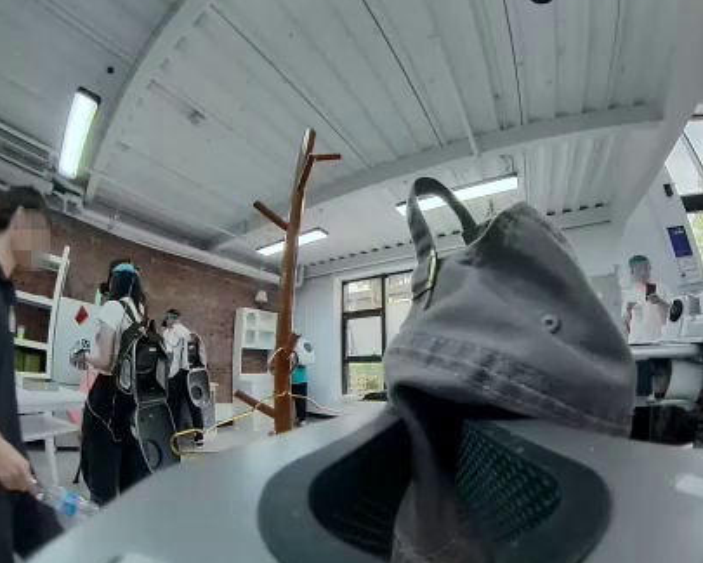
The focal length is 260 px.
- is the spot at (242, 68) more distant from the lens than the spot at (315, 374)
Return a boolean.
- false
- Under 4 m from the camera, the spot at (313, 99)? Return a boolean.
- true
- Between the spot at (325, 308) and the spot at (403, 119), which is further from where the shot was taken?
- the spot at (325, 308)
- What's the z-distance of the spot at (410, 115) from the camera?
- 1.85 m
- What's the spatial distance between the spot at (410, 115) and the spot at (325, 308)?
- 3.74 m
